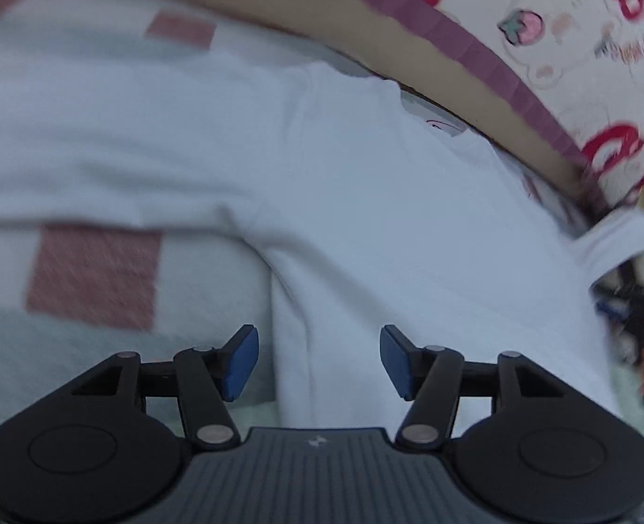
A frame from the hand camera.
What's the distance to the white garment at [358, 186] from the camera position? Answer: It's roughly 28.1 centimetres from the lens.
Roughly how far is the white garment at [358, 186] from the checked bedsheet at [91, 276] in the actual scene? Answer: Roughly 20.4 centimetres.
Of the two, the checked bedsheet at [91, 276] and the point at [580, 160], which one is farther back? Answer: The point at [580, 160] is farther.
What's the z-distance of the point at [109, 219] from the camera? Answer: The camera is 17.5 centimetres from the point at [109, 219].
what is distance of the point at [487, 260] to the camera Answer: Around 33.8 centimetres.
